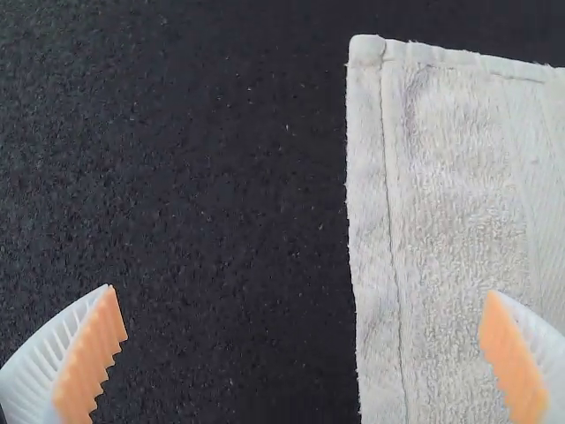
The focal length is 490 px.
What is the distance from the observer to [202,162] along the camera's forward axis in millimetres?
169

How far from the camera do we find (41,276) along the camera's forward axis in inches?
6.08

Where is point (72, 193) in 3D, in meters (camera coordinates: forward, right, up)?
(0.164, -0.087, 0.010)

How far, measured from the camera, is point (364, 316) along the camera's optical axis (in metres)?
0.153

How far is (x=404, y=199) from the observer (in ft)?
0.542

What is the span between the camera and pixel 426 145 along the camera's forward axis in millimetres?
172

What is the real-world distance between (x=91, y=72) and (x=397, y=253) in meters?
0.144

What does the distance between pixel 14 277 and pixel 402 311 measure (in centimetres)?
14.3

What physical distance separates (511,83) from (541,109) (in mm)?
17

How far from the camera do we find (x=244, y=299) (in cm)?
15.5

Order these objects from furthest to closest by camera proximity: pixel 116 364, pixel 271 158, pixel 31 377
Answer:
pixel 271 158 > pixel 116 364 > pixel 31 377

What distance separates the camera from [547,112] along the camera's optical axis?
0.179m

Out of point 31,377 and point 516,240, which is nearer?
point 31,377

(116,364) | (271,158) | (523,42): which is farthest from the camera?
(523,42)

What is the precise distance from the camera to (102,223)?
161 millimetres

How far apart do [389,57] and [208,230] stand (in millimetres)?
97

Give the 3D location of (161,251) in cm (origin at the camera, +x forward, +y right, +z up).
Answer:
(15.9, -4.8, -1.0)

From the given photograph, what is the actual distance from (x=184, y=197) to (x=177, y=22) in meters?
0.082

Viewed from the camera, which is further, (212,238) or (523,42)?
(523,42)

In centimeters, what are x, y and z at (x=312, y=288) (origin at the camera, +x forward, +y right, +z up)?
(15.7, 0.3, -2.2)

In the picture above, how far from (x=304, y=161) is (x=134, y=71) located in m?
0.081

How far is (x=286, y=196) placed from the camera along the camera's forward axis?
0.166 m

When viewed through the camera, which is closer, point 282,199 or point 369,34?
point 282,199
